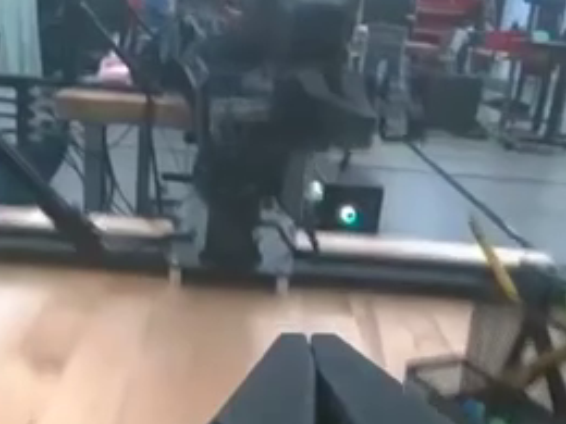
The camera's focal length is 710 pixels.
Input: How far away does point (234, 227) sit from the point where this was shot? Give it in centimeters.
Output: 70.8 cm.
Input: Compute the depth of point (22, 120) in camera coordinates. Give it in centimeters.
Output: 207.4 cm.
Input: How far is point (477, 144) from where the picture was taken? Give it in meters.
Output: 5.655 m.
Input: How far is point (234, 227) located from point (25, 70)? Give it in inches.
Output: 65.3 in.
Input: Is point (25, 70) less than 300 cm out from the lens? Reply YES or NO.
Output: YES.
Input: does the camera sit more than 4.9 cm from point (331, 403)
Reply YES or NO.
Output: YES.
